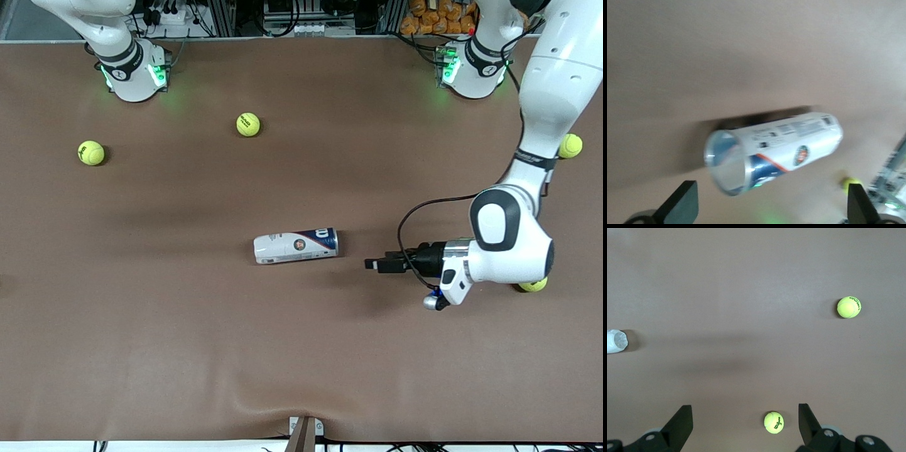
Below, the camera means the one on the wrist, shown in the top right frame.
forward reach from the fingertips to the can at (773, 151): 13cm.
